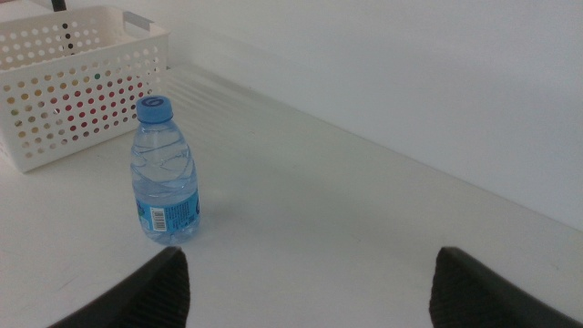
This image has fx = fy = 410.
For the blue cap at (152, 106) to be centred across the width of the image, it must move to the right.
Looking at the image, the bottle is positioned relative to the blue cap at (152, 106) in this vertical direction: down.
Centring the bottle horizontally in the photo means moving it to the right.
